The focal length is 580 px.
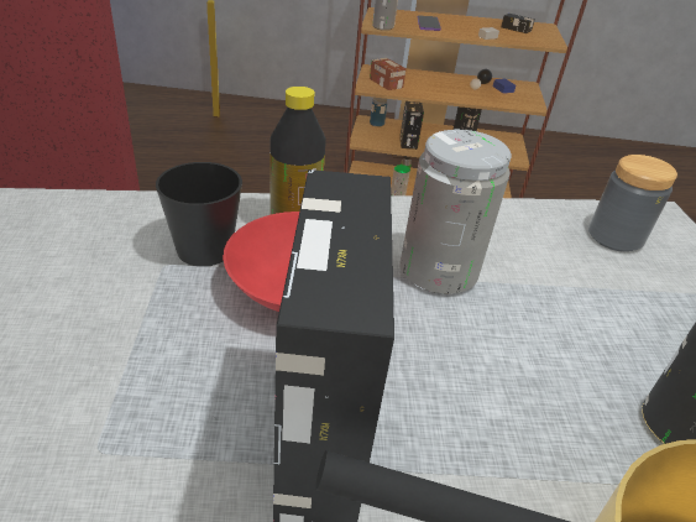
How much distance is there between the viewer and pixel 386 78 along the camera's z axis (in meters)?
2.203

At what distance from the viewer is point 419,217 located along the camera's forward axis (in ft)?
1.927

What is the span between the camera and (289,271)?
320 millimetres

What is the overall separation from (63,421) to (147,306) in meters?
0.149

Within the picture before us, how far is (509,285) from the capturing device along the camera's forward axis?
2.138 ft

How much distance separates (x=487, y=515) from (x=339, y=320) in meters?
0.135

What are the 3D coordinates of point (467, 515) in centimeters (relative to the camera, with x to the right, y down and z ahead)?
(6.4, 13.6, 31.1)

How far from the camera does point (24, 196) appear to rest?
0.710 metres

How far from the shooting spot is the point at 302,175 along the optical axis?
627 millimetres

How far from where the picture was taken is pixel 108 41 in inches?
52.09

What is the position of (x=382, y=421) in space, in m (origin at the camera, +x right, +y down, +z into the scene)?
(0.029, 0.135, 0.487)

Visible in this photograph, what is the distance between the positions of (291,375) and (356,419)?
0.163 feet

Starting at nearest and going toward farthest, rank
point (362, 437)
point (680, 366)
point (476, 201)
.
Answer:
1. point (362, 437)
2. point (680, 366)
3. point (476, 201)

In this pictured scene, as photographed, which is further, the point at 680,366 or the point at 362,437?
the point at 680,366

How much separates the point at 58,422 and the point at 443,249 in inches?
15.19

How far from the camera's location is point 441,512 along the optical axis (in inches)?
12.22
